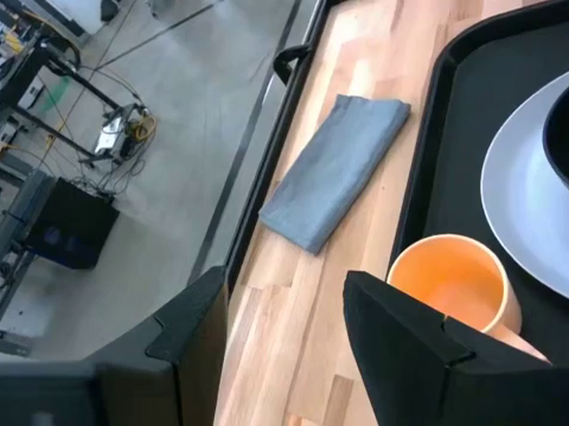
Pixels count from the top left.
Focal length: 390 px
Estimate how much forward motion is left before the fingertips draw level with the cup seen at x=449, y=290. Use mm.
214 millimeters
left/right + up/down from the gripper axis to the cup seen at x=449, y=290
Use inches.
right: 7 inches, down: 5 inches
